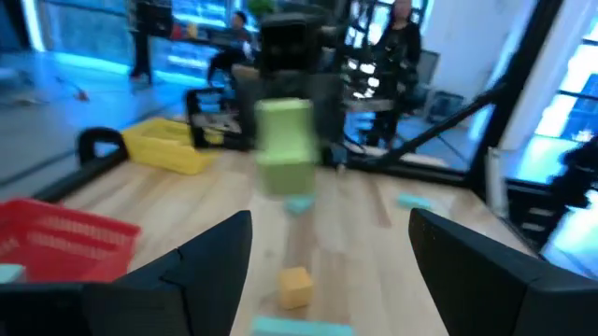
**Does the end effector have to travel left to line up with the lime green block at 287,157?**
yes

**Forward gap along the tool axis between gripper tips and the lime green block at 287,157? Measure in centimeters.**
Roughly 8.5 cm.

